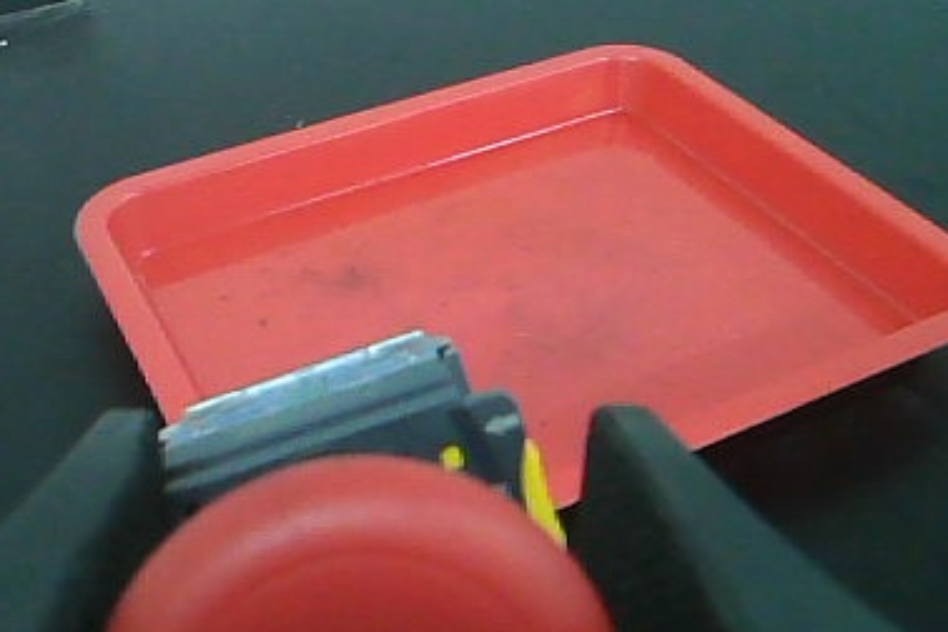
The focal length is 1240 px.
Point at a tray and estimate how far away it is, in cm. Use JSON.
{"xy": [615, 231], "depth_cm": 59.1}
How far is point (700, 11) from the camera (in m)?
0.79
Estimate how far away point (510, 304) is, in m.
0.55
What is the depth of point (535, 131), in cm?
66.4
